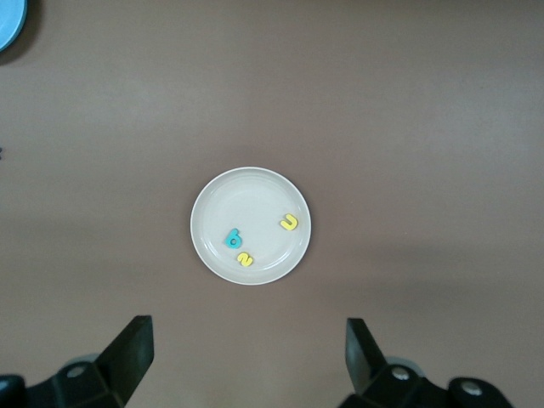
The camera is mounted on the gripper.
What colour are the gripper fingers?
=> Black
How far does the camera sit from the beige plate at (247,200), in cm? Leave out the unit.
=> 55.4
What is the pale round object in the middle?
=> It is a plate.
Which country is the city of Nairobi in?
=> Nairobi is in Kenya.
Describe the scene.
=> A pale round plate with a few small yellow and blue character-shaped pieces sits on a plain brownish-grey surface. Two dark gripper fingers reach in from the bottom corners. Part of a blue object shows at the top left corner.
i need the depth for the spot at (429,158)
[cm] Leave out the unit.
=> 54.4
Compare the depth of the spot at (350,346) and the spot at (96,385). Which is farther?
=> spot at (350,346)
